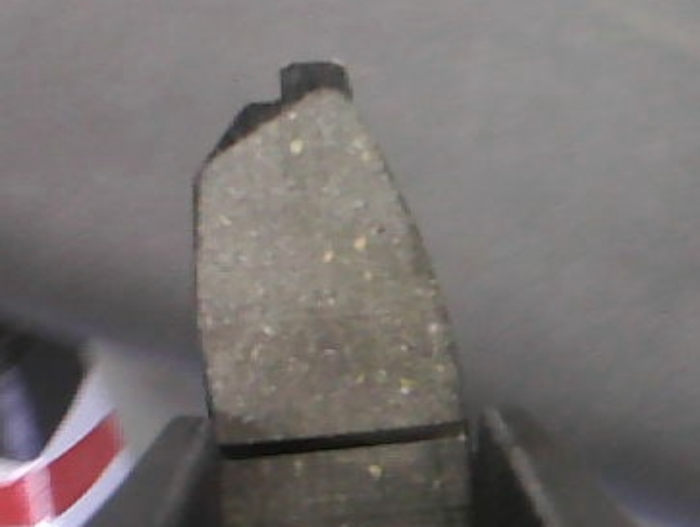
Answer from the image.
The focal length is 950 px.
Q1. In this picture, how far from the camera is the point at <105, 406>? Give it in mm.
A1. 783

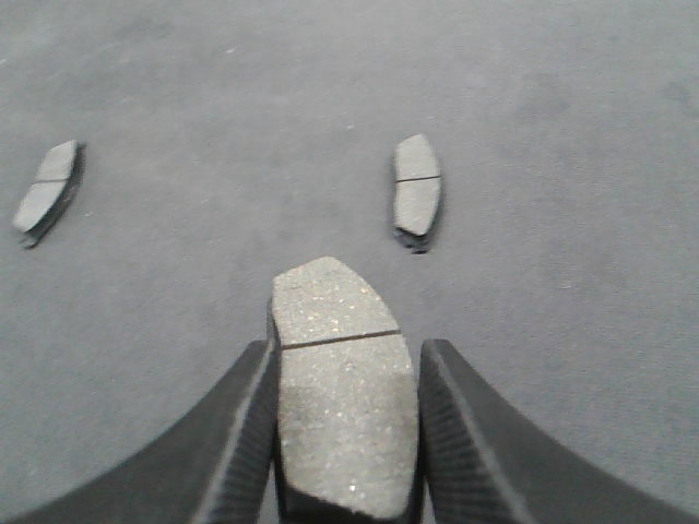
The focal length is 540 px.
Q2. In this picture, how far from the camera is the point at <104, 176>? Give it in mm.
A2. 495

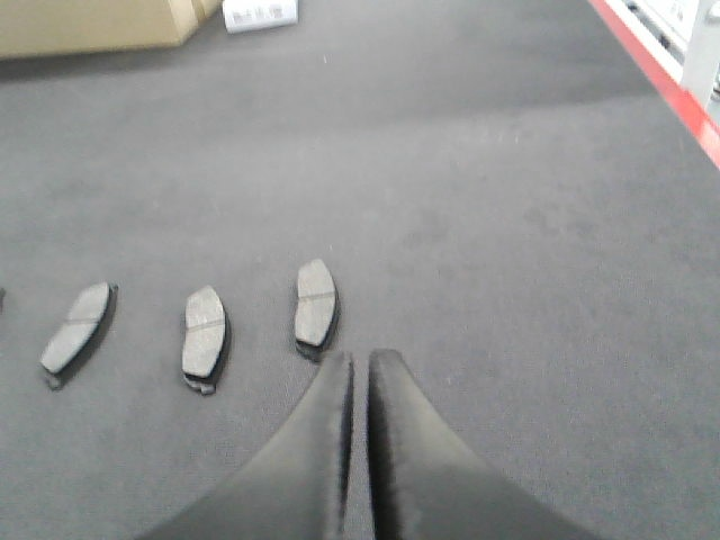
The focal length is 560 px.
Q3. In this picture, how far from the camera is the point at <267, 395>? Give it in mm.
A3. 398

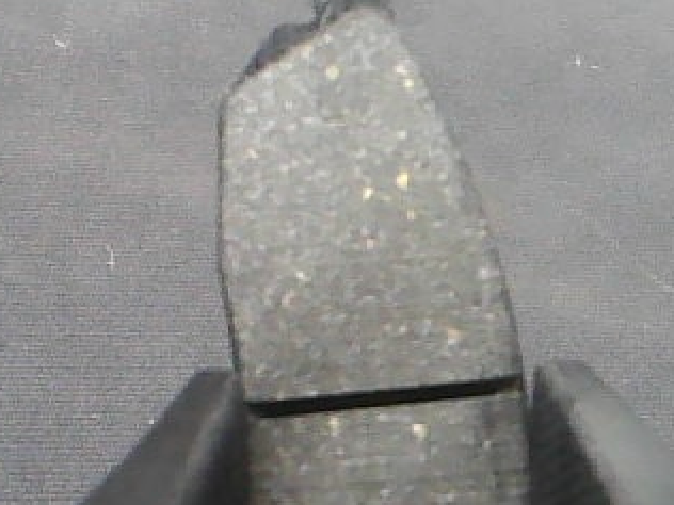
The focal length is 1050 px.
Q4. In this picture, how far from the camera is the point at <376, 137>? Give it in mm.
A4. 130

